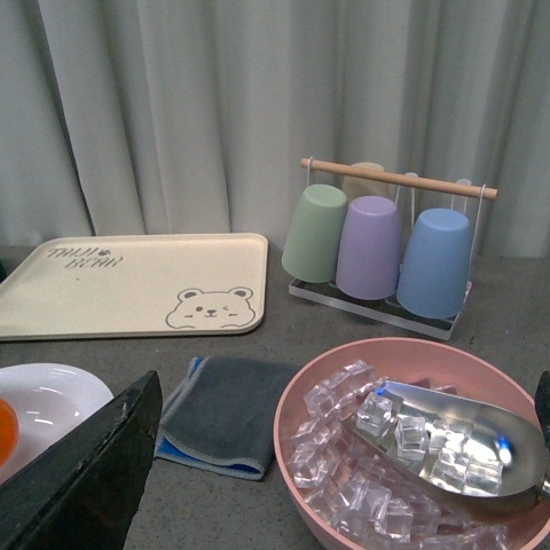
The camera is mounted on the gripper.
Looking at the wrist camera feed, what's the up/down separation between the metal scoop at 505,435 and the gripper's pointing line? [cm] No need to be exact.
Down: 18 cm
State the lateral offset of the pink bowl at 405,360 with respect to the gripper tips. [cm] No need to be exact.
Right: 8 cm
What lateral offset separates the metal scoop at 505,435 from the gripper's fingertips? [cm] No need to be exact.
Right: 13 cm
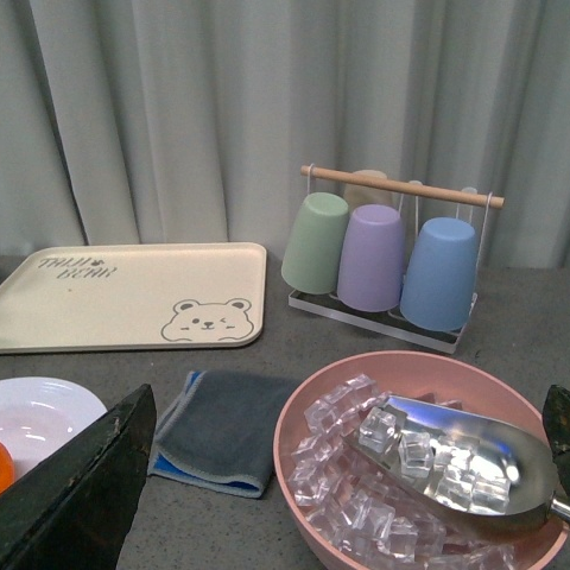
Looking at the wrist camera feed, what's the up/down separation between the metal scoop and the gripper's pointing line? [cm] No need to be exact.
Down: 19 cm
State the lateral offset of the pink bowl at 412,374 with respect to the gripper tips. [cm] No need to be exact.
Right: 9 cm
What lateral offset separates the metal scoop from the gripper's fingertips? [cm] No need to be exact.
Right: 13 cm
